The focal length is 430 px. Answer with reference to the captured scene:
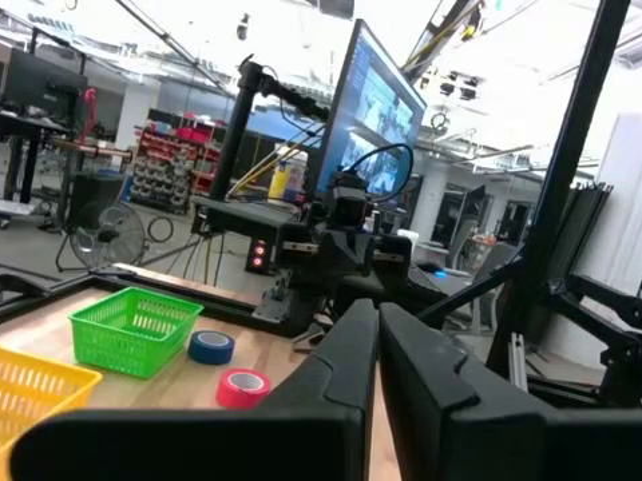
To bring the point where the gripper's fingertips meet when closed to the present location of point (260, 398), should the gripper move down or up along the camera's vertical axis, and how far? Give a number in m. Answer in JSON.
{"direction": "down", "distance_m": 0.157}

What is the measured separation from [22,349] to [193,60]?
4377mm

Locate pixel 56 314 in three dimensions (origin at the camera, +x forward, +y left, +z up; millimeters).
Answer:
(625, 376, -106)

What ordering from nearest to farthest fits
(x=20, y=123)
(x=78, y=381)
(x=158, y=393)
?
(x=78, y=381) < (x=158, y=393) < (x=20, y=123)

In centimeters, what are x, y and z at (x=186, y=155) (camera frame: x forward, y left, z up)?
(415.7, 127.0, 80.4)

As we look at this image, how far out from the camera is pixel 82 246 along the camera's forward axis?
295.2 centimetres

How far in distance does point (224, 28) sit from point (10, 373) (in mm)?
4529

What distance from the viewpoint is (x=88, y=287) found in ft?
2.437

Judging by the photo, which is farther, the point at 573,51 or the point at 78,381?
the point at 573,51

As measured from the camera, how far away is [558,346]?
10.995 ft

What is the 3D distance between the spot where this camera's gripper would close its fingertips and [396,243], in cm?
51.9

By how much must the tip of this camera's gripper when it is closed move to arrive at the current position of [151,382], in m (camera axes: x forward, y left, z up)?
(0.402, 0.212, -0.147)

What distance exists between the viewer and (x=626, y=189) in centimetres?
325.1

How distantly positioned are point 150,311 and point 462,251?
3.631m

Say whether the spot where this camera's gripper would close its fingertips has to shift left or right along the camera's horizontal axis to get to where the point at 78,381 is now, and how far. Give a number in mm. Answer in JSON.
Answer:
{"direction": "left", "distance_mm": 228}

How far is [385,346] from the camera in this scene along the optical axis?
9.1 centimetres

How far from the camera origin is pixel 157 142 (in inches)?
163.02

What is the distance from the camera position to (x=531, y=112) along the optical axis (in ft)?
13.806

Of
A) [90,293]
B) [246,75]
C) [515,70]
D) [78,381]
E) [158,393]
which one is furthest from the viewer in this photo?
[515,70]

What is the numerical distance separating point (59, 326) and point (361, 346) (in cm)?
63.3

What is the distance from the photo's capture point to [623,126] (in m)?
3.313

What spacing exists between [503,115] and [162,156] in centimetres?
336.6

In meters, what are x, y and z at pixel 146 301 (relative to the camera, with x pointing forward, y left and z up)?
(0.647, 0.257, -0.090)

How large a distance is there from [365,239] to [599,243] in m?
3.578

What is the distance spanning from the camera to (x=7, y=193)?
3453 millimetres

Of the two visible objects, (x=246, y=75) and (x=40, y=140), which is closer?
(x=246, y=75)

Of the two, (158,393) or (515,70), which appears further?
(515,70)
